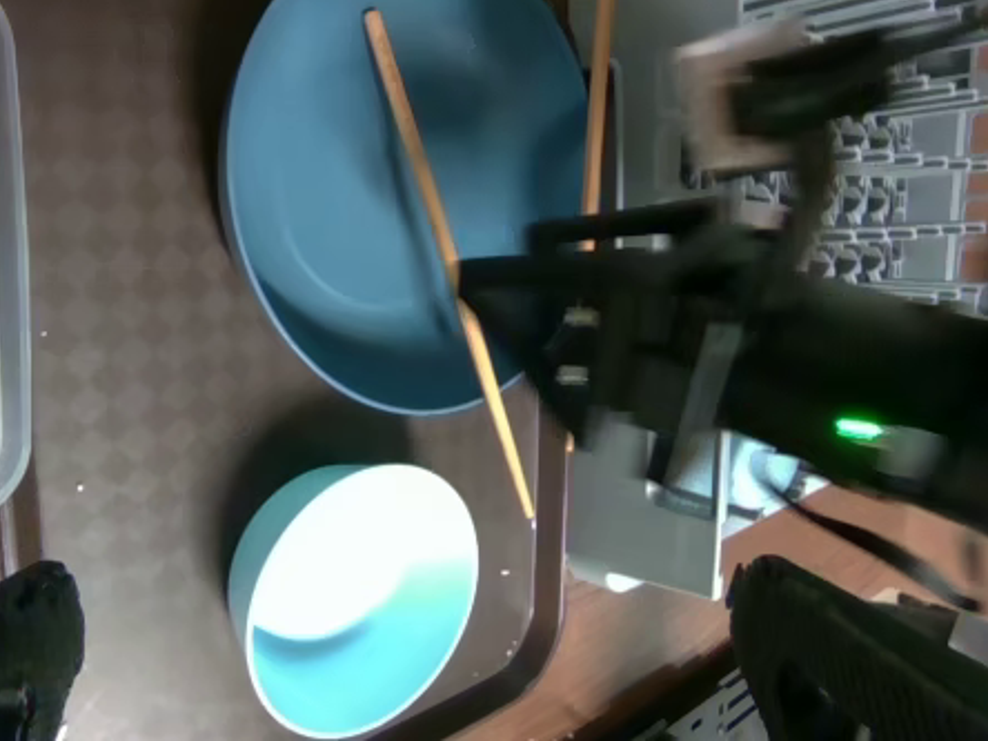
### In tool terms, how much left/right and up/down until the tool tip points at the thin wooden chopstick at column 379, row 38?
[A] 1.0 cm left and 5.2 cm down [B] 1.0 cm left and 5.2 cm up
B

